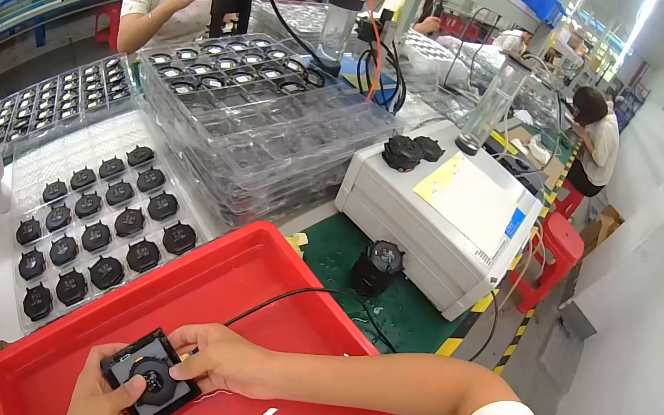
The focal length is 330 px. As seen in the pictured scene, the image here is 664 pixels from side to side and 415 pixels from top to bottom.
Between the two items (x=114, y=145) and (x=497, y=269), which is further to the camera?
(x=114, y=145)

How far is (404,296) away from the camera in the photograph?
483 mm

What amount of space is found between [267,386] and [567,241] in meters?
1.64

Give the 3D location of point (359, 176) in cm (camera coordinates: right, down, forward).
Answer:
(4.1, -4.7, 48.7)

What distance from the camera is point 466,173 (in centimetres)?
53.2

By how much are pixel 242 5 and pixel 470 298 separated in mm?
874

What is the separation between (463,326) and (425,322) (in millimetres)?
76

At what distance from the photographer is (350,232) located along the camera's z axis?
53.4 centimetres

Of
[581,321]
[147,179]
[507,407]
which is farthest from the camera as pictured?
[581,321]

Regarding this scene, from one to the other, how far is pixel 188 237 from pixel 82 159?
294mm

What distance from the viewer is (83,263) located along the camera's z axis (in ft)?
1.12

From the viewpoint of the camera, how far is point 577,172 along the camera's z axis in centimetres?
180.3

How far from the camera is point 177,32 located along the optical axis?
940 mm

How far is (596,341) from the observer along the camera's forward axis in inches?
58.36

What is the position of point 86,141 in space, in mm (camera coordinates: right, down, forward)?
(-477, -146, 494)

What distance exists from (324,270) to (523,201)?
39.6cm

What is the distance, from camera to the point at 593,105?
1540 mm

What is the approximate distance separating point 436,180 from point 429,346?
256mm

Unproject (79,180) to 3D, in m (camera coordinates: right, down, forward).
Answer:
(-0.427, -0.061, 0.427)

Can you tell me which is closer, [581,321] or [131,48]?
[131,48]

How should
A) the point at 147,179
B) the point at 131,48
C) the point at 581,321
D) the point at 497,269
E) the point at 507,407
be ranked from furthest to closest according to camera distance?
the point at 581,321 → the point at 131,48 → the point at 147,179 → the point at 497,269 → the point at 507,407

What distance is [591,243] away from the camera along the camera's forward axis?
6.056 feet

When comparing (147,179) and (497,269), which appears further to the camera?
(147,179)
